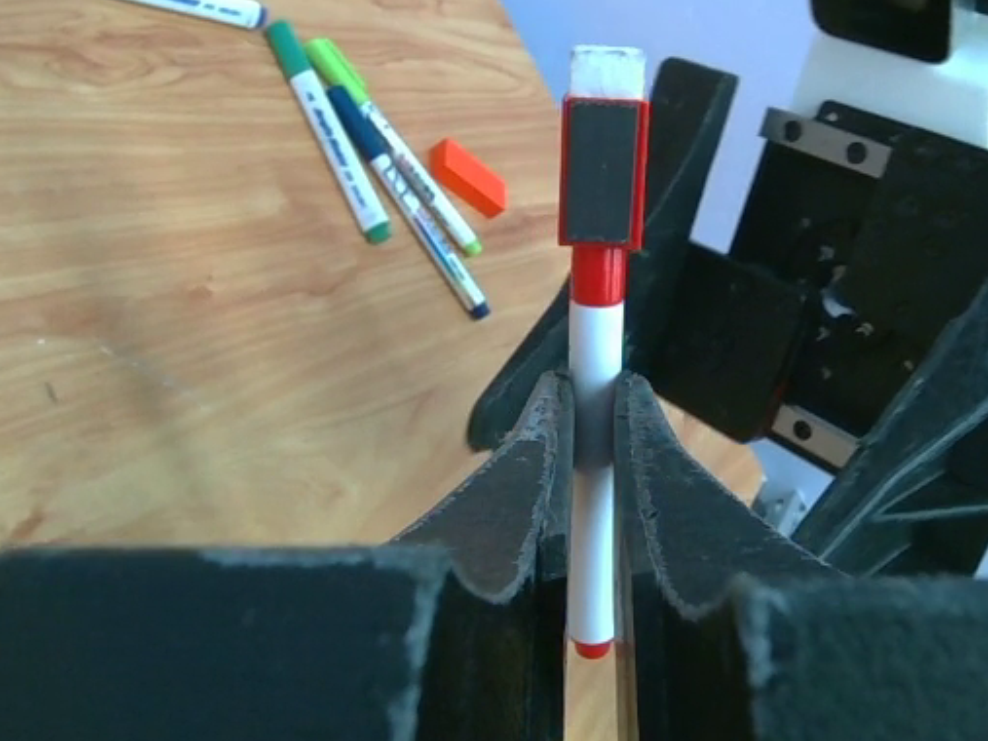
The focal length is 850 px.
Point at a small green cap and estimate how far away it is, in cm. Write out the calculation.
Position in the image: (334, 69)
Edges: (314, 41), (361, 104)
Size in pixels = √((361 - 314)² + (104 - 41)²) = 79 px
Actual size ≈ 3.9 cm
Distance = focal length · actual size / size in pixels = 850 · 3.9 / 79 = 42.0 cm
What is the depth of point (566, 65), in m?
0.740
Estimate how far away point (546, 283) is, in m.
0.537
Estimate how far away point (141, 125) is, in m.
0.329
